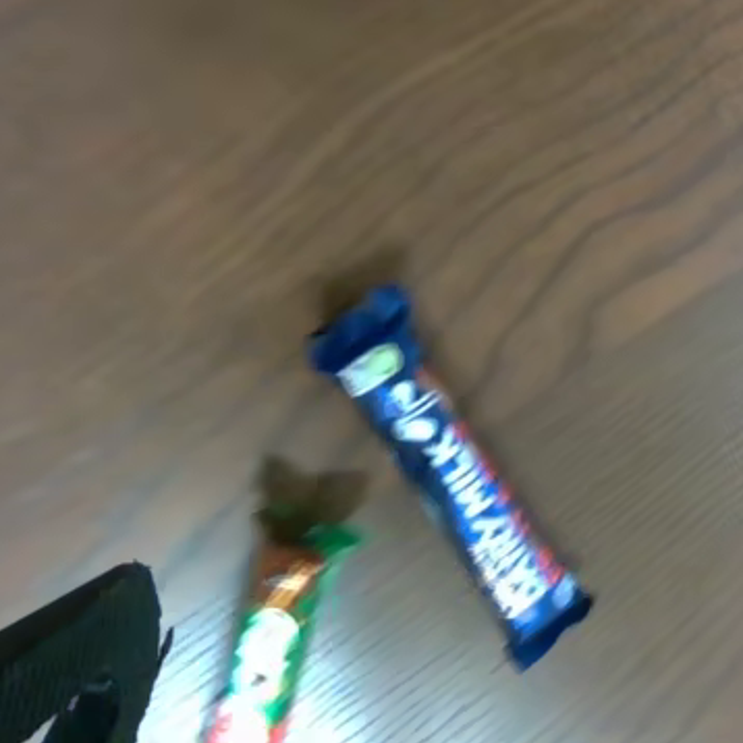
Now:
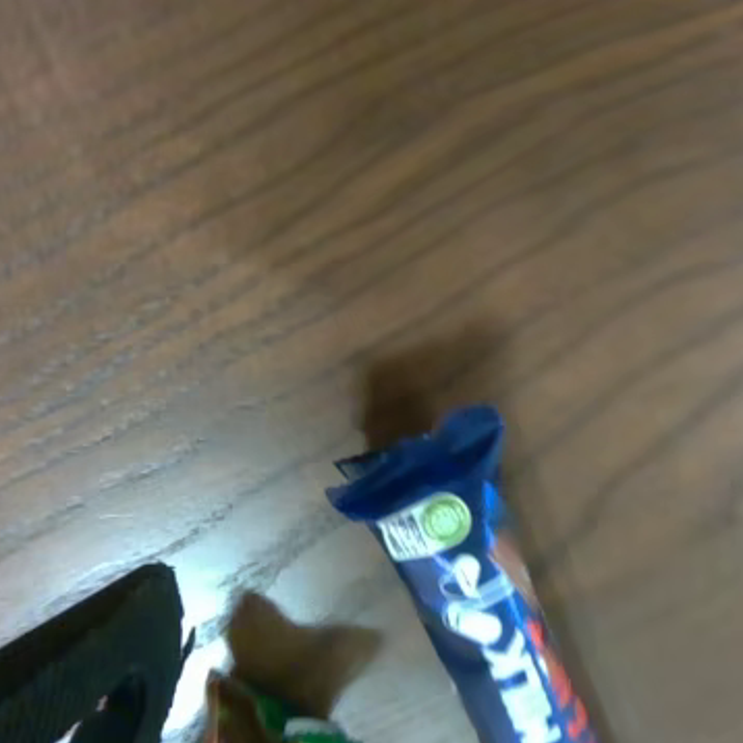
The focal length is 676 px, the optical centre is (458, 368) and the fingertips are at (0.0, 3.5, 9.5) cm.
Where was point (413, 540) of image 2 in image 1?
[363, 379]
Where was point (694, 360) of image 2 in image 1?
[533, 248]
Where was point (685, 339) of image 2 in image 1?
[524, 235]
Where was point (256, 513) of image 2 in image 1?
[266, 398]
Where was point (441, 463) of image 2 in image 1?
[377, 331]
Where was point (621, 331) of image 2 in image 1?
[480, 235]
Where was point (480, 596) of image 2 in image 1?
[414, 408]
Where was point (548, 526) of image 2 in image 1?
[463, 377]
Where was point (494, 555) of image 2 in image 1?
[420, 378]
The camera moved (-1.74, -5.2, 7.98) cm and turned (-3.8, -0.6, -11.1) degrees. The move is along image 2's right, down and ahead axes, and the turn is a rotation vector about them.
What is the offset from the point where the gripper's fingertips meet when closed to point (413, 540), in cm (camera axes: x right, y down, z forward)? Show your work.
In image 1: (363, 379)
Lens distortion: small
With the camera's turn undone = (363, 379) rotated by (3.8, 0.6, 11.1) degrees = (374, 317)
Parallax in y = 317 - 540 = -223 px
Pixels from centre = 317 - 368 = -51 px
Depth = (focal length * move down - pixels from centre * move ahead) / parallax = (676 * (-5.2) - (-51) * 7.98) / (-223) = (-3515.2 - (-406.98)) / (-223) = -3108.22 / (-223) = 13.9 cm
Right of the camera = (x - centre x) * depth / focal length = (413 - 458) * 13.9 / 676 = -0.9 cm
Down from the camera = (y - centre y) * depth / focal length = (540 - 368) * 13.9 / 676 = 3.5 cm
Offset = (right, down, depth) - fingertips = (-0.9, 3.5, 13.9) - (0.0, 3.5, 9.5) = (-0.9, 0.0, 4.4) cm
Between the fingers? no
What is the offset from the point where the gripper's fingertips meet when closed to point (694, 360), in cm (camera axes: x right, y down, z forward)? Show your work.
In image 1: (533, 248)
Lens distortion: small
With the camera's turn undone = (533, 248) rotated by (3.8, 0.6, 11.1) degrees = (568, 219)
Parallax in y = 219 - 360 = -141 px
Pixels from centre = 219 - 368 = -149 px
Depth = (focal length * move down - pixels from centre * move ahead) / parallax = (676 * (-5.2) - (-149) * 7.98) / (-141) = (-3515.2 - (-1189.02)) / (-141) = -2326.18 / (-141) = 16.5 cm
Right of the camera = (x - centre x) * depth / focal length = (694 - 458) * 16.5 / 676 = 5.8 cm
Down from the camera = (y - centre y) * depth / focal length = (360 - 368) * 16.5 / 676 = -0.2 cm
Offset = (right, down, depth) - fingertips = (5.8, -0.2, 16.5) - (0.0, 3.5, 9.5) = (5.8, -3.7, 7.0) cm
Between the fingers? no
